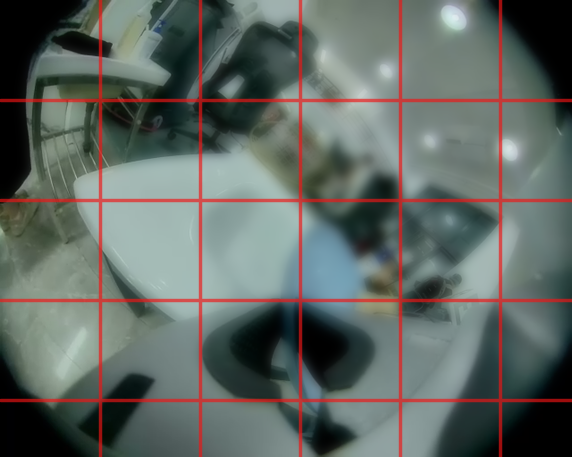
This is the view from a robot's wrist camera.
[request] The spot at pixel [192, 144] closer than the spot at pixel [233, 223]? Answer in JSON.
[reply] {"value": false}
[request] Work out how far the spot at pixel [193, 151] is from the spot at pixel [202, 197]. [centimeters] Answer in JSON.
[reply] {"value_cm": 112.1}
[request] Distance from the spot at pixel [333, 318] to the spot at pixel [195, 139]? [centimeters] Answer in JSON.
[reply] {"value_cm": 125.7}
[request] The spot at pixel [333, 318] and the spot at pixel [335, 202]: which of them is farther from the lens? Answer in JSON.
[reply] {"value": "spot at pixel [335, 202]"}
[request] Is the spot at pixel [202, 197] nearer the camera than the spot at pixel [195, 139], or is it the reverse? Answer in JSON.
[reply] {"value": "spot at pixel [202, 197]"}
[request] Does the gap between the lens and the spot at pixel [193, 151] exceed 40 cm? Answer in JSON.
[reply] {"value": true}
